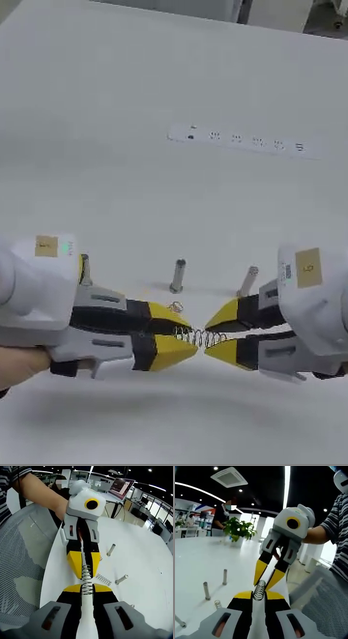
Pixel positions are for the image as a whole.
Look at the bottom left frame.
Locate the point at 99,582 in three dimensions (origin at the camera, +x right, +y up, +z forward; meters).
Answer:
(0.042, -0.091, 0.220)

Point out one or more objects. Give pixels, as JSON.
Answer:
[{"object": "grey mesh chair", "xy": [13, 574]}]

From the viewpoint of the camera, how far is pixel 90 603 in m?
0.175

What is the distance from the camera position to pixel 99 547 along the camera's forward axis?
1.039ft

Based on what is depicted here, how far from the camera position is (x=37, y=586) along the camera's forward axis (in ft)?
0.641

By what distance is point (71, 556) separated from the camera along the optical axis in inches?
4.80

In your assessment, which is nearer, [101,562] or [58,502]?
[58,502]

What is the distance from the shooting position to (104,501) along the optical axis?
12.2cm

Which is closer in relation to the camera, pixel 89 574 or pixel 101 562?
pixel 89 574

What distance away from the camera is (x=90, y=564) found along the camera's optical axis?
0.136 m

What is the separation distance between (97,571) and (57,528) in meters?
0.283

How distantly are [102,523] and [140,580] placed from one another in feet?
1.294

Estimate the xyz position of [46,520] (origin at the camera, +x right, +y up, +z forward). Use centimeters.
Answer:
(-17.2, 13.9, 27.5)

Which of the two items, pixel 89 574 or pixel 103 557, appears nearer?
pixel 89 574

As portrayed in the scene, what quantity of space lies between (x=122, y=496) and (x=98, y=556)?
59.9 cm

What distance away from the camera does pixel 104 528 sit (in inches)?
16.64

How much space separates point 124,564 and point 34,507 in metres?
0.413

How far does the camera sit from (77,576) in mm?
120
